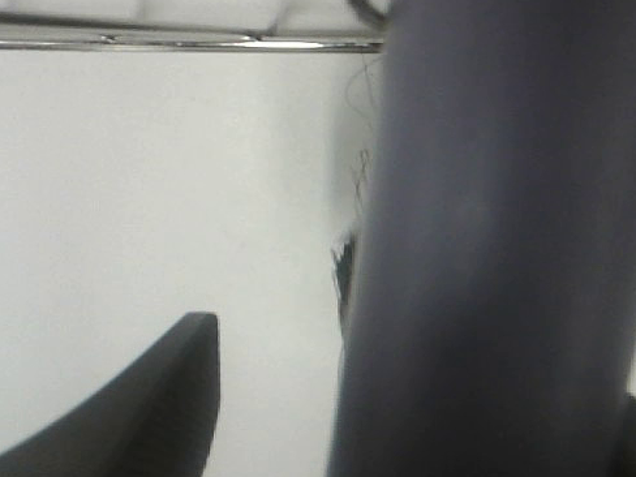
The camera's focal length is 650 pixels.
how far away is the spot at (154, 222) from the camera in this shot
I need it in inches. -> 7.8in
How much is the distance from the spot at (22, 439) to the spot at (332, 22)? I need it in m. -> 0.177m
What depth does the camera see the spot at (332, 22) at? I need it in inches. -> 6.6in
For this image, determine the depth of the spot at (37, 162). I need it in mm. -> 200mm
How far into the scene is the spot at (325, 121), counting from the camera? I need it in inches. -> 6.9in
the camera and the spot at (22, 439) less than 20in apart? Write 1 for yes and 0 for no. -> 1
